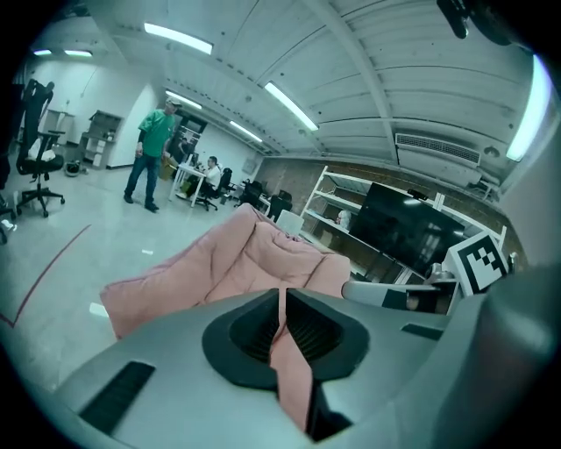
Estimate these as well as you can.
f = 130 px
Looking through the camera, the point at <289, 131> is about 344.4 cm away.
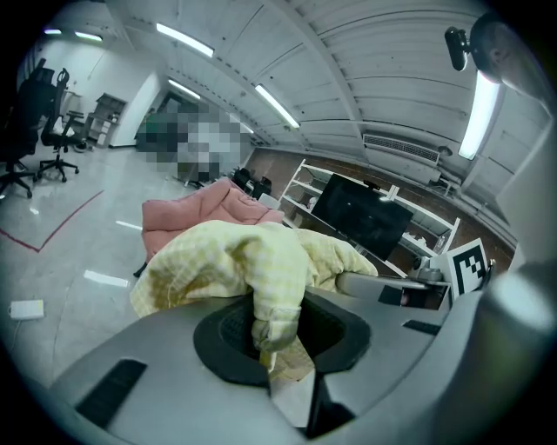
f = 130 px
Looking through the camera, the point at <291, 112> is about 269.5 cm away.
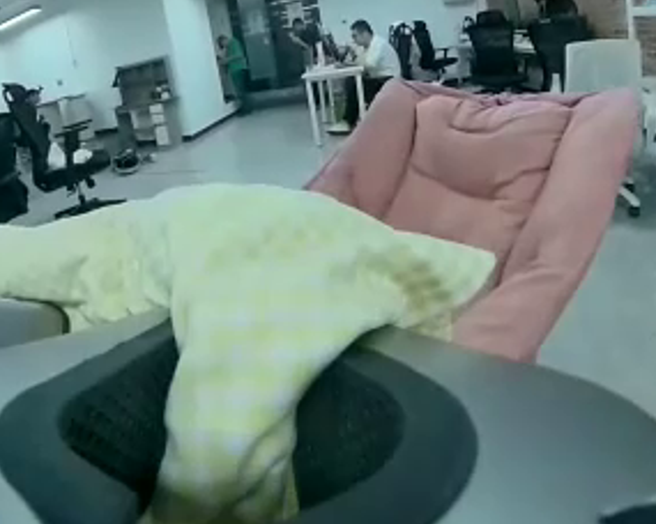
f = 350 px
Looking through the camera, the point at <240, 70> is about 460.3 cm away.
